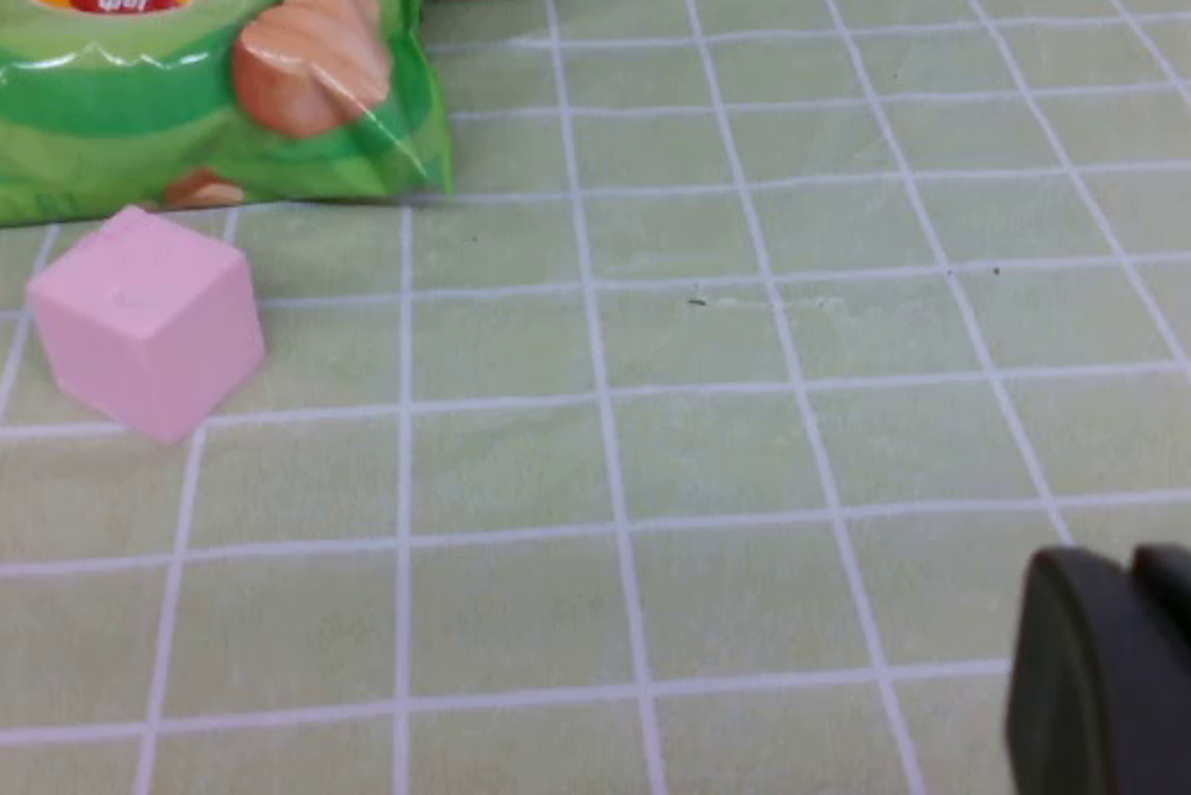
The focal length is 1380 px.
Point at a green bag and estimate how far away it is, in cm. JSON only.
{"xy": [167, 48], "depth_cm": 35.7}
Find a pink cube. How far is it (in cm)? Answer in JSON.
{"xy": [146, 317], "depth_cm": 31.3}
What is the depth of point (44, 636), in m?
0.29
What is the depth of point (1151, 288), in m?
0.38
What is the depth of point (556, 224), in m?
0.39
